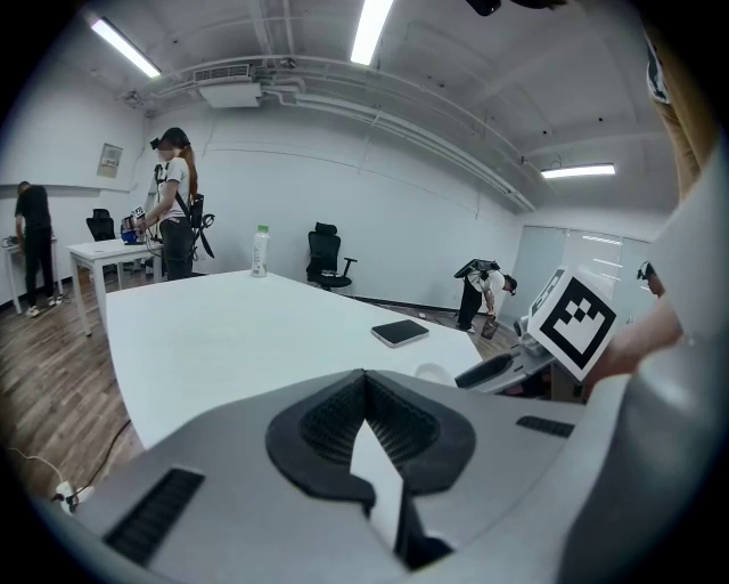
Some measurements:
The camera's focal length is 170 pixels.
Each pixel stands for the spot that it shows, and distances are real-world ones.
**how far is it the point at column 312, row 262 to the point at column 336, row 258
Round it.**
about 0.5 metres

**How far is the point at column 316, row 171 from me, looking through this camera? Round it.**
about 2.3 metres

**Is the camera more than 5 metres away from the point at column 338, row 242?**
no

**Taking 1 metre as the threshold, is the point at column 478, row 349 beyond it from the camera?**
yes

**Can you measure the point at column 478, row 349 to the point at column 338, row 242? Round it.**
about 2.7 metres

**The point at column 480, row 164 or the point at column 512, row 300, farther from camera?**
the point at column 512, row 300

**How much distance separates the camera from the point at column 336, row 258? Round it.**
about 2.7 metres

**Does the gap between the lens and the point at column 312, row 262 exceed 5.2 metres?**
no

